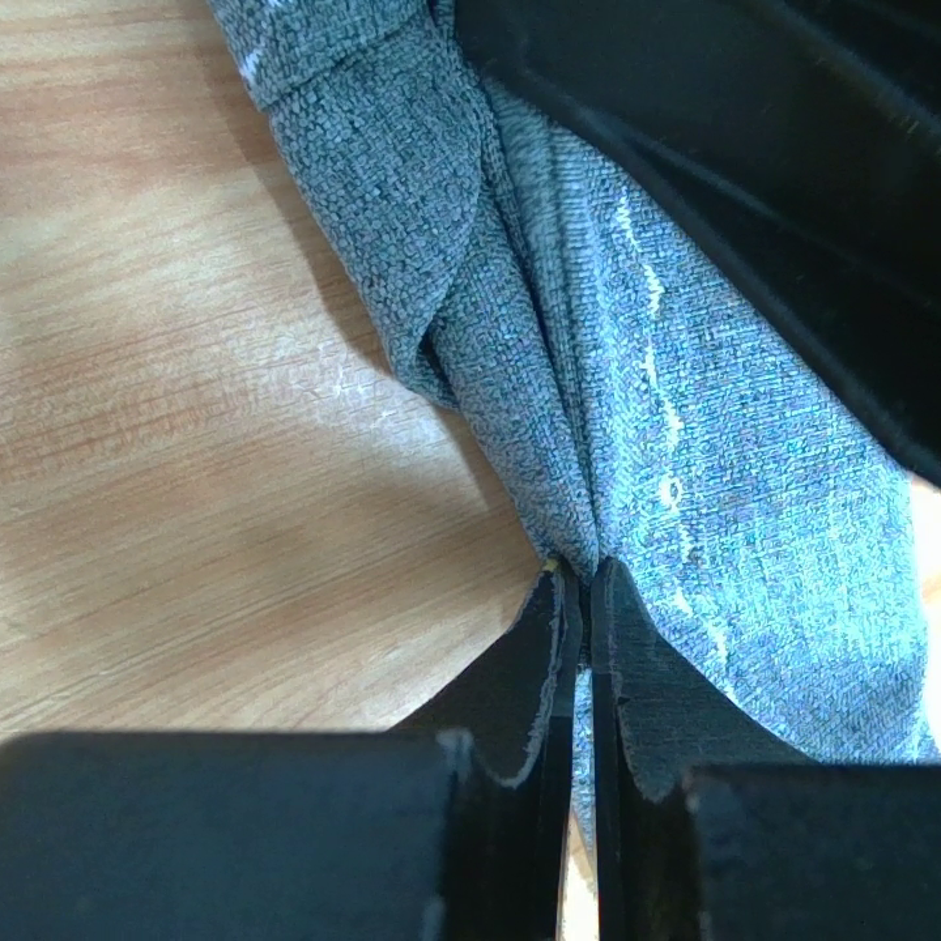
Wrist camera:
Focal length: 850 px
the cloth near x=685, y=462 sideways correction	Right 17 mm.
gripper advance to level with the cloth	16 mm.
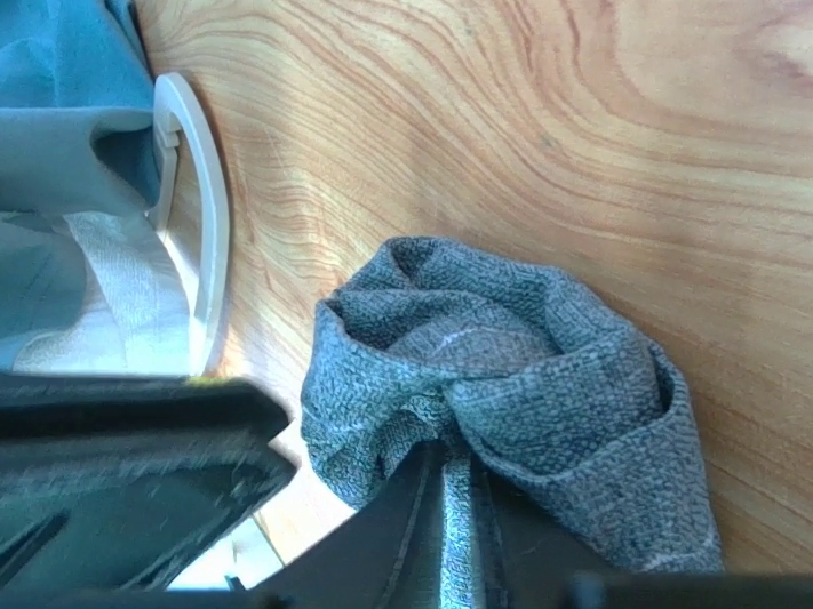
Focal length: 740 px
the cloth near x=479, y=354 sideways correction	Right 4 mm.
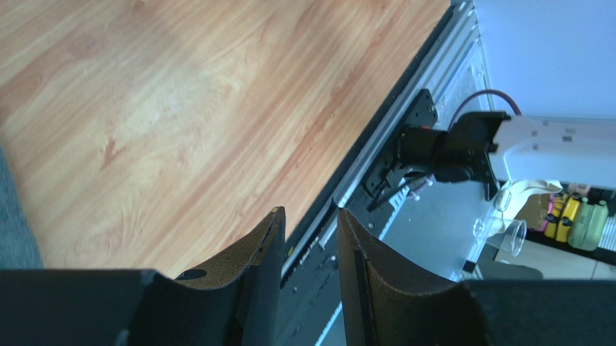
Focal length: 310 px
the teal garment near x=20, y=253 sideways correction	Left 181 mm.
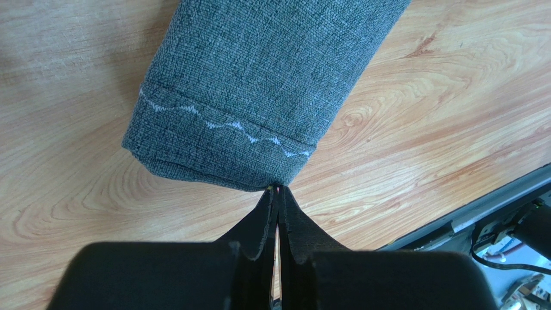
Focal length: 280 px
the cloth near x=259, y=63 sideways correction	Left 8 mm.
